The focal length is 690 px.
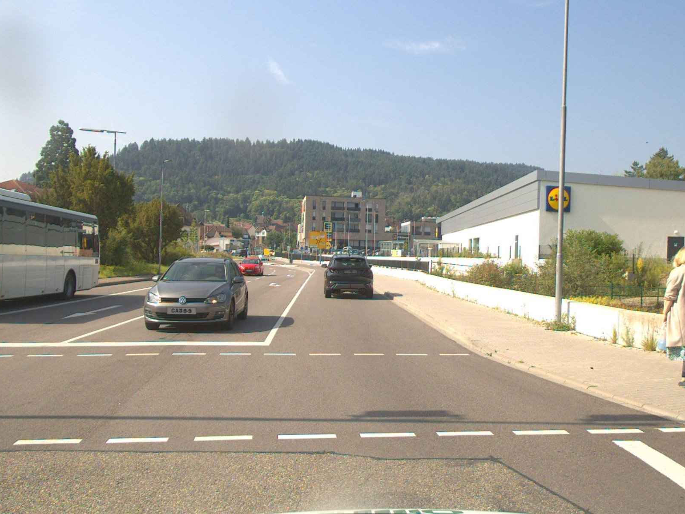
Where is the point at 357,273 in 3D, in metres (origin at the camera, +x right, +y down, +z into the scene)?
(0.57, 0.58, 25.70)

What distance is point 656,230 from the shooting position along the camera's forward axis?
5494cm

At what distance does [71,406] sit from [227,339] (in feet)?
18.6

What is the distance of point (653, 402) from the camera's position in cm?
731

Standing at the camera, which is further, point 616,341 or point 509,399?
point 616,341

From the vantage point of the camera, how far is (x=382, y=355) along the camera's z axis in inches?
426

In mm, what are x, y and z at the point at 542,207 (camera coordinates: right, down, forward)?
(16125, -3781, 55186)

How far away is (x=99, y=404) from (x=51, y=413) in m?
0.48

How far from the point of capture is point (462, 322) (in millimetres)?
15422

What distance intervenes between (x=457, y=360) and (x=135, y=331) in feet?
23.3

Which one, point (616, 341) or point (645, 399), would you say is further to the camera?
point (616, 341)

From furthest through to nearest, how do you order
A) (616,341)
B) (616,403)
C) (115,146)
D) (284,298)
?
(115,146), (284,298), (616,341), (616,403)

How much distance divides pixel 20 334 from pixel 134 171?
35.6 metres

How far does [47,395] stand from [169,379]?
1.44 m

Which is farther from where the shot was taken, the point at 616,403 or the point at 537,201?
the point at 537,201

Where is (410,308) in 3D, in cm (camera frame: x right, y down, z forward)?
(212, 152, 2141)

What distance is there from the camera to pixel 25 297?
823 inches

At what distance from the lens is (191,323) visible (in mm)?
13938

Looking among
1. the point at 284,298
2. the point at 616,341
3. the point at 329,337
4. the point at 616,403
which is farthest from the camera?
the point at 284,298

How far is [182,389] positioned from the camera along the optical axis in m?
7.97

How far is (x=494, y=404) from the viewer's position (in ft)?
23.6

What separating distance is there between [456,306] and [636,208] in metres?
40.6

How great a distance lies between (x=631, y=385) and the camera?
8.24m
